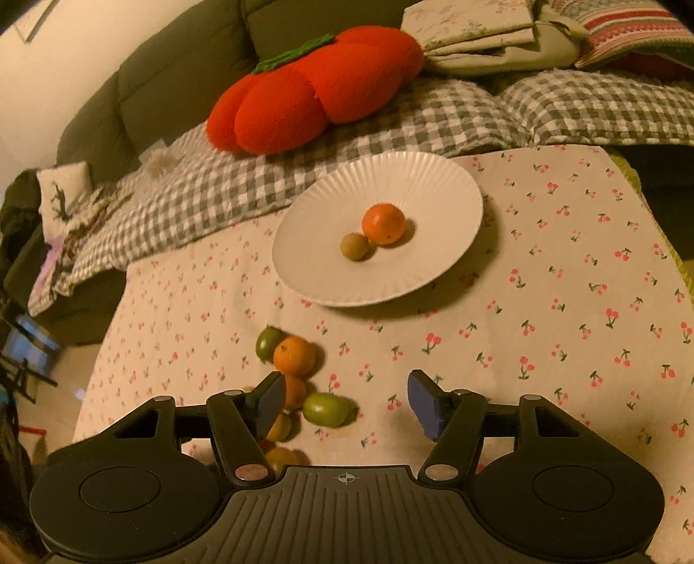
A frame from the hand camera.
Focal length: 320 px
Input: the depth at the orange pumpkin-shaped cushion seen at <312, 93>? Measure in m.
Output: 0.340 m.
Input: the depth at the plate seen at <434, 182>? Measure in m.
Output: 0.313 m.
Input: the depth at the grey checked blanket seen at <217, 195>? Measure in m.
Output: 0.450 m.
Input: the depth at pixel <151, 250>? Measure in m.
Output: 0.513 m.
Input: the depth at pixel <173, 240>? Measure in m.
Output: 0.488 m.
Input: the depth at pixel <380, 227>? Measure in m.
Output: 0.298 m.
